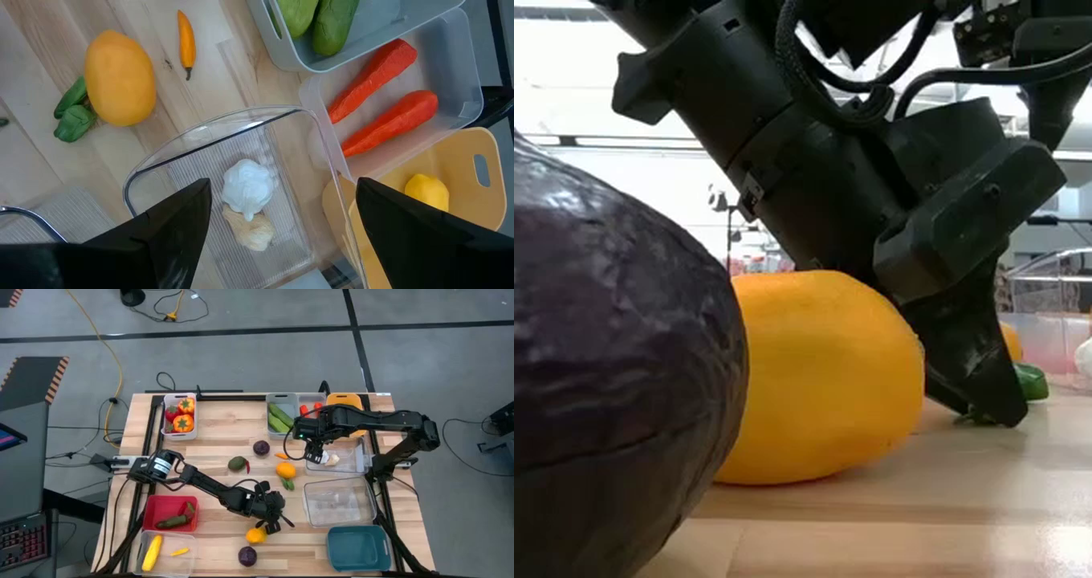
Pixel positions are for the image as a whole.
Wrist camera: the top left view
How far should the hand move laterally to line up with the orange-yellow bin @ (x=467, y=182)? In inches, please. right: 10.2
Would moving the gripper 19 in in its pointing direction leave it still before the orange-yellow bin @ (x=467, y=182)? No
